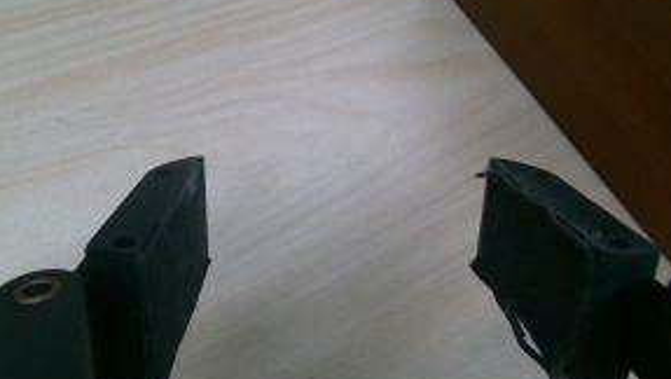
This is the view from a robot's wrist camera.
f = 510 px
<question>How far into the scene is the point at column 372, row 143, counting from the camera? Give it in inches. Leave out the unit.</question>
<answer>5.8</answer>
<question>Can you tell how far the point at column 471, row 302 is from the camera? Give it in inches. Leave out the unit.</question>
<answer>5.1</answer>
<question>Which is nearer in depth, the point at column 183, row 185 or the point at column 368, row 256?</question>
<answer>point at column 183, row 185</answer>
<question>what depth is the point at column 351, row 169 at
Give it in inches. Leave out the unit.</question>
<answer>5.6</answer>
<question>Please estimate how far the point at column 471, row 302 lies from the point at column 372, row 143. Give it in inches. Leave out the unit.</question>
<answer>2.0</answer>
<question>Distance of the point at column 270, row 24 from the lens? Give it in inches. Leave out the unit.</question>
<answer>6.5</answer>
